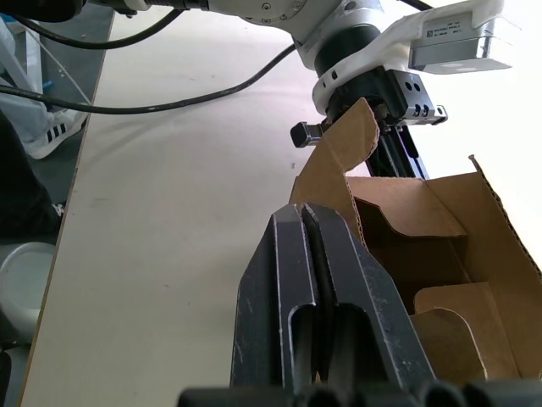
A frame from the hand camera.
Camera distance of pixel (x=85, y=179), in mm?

222 mm from the camera.

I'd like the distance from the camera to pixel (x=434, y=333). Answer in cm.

The camera is 8.7 cm from pixel (x=434, y=333).

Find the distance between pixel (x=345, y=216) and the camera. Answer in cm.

Estimated at 9.6 cm.

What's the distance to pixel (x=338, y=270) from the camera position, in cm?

Depth: 6.4 cm.

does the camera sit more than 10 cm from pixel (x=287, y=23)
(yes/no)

yes

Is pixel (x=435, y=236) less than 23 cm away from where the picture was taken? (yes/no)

yes

